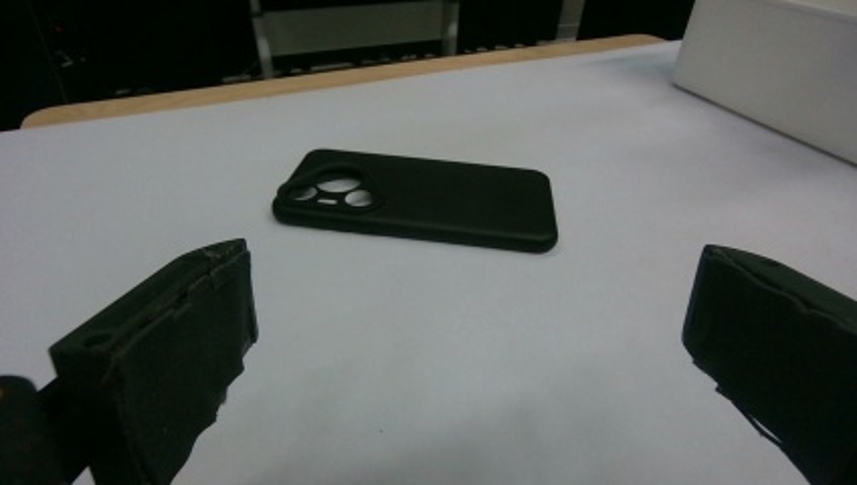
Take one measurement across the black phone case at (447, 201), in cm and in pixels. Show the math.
Physical span ≈ 16.0 cm
Edges: (285, 183), (555, 213)
Apparent span = √((555 − 285)² + (213 − 183)²) = 272 px
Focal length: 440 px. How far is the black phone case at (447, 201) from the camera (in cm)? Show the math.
Distance = focal length × physical span / apparent span = 440 × 16.0 / 272 = 25.9 cm
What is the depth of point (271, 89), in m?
0.451
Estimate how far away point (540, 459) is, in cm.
15.7
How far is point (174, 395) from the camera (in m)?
0.065
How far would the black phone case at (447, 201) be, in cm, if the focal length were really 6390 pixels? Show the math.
Distance = focal length × physical span / apparent span = 6390 × 16.0 / 272 = 375.9 cm
